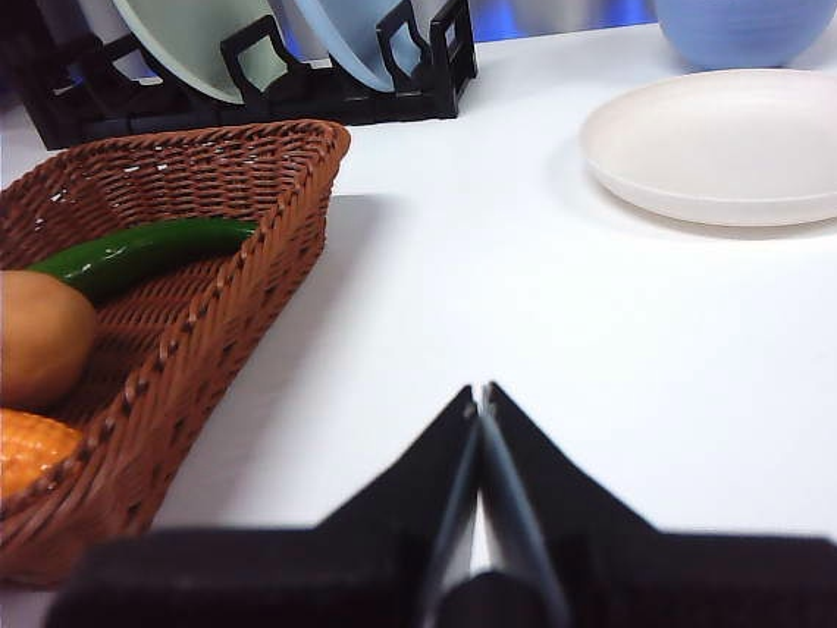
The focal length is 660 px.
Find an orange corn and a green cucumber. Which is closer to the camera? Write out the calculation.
Orange corn: pixel (27, 454), depth ≈ 23.3 cm
Green cucumber: pixel (140, 251), depth ≈ 36.5 cm
Depths: 23.3 < 36.5
Closer: orange corn
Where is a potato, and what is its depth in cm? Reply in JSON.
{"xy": [37, 336], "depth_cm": 26.6}
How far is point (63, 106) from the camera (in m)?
0.660
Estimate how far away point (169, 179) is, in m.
0.437
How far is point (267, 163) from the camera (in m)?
0.423
